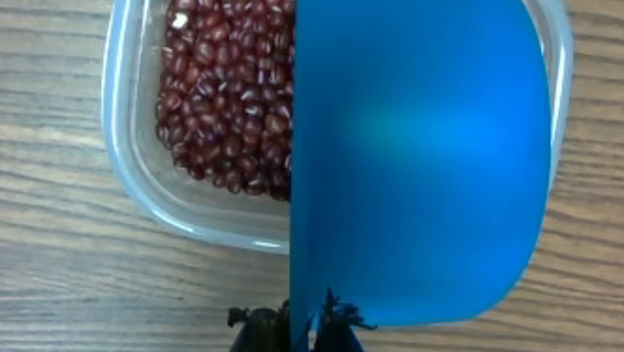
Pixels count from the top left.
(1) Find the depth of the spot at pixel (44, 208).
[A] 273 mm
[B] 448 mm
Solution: A
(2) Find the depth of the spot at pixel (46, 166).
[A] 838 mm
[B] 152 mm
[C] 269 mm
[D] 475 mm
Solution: C
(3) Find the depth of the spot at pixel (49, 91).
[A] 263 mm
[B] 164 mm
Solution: A
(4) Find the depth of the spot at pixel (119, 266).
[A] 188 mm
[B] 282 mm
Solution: B
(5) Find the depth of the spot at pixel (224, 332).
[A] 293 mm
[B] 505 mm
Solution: A
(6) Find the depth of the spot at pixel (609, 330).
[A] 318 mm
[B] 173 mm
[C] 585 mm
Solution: A
